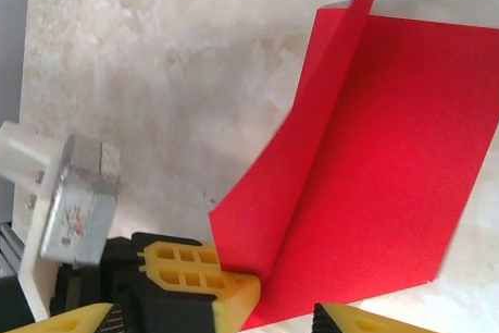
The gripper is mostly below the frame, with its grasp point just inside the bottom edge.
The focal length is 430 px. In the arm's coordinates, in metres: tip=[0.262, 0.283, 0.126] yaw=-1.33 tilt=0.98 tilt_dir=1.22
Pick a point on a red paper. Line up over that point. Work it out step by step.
Red paper: pixel (344, 212)
Spot straight below the gripper: (447, 258)
Gap right in the picture: about -0.045 m
Gap up in the picture: about 0.015 m
Picture right, in the arm's axes = (cos(yaw), sin(yaw)) = (cos(-1.33), sin(-1.33)) = (0.238, -0.971)
Picture up, in the arm's axes = (-sin(yaw), cos(yaw)) = (0.971, 0.238)
Move = gap right * picture right + gap up * picture up = -0.045 * (0.238, -0.971) + 0.015 * (0.971, 0.238) = (0.004, 0.047) m
Goal = tip + move = (0.262, 0.283) + (0.004, 0.047) = (0.266, 0.330) m
Distance to move = sqrt(0.004^2 + 0.047^2) = 0.047 m
Lined up before moving (within 0.02 m)? 0.047 >= 0.02, so no
